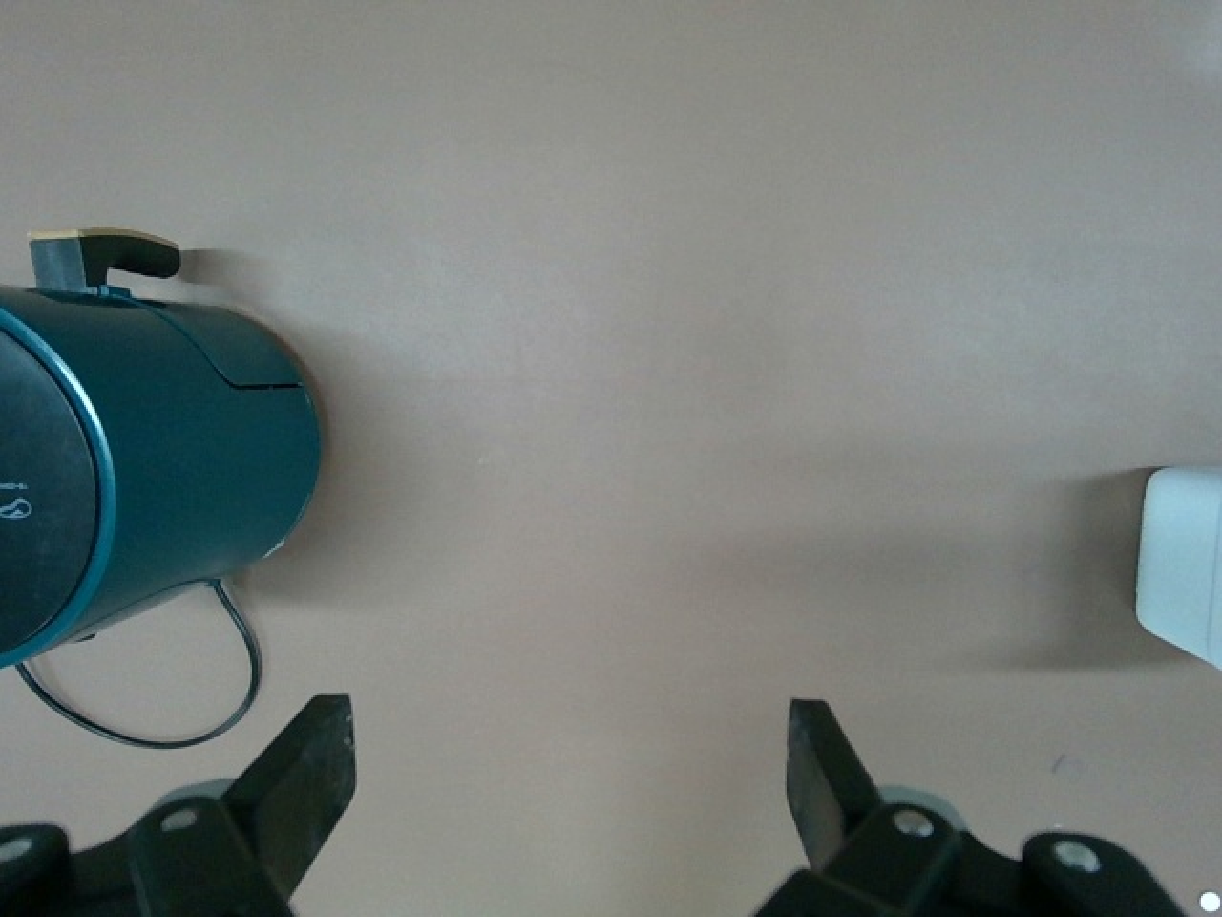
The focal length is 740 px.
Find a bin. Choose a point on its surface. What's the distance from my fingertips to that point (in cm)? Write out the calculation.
Where the fingertips would meet: pixel (570, 746), depth ≈ 16.4 cm
Bin: pixel (1184, 581), depth ≈ 56.2 cm
Ahead = object depth - fingertip depth = 56.2 - 16.4 = 39.8 cm
Right of the fingertips ≈ 44.5 cm
Down from the fingertips ≈ 2.6 cm
Total distance = sqrt(ahead^2 + right^2 + down^2) = sqrt(39.8^2 + 44.5^2 + 2.6^2) = 59.8 cm
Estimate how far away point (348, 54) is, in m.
0.599
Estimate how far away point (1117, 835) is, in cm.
65.1
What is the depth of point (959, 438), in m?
0.618
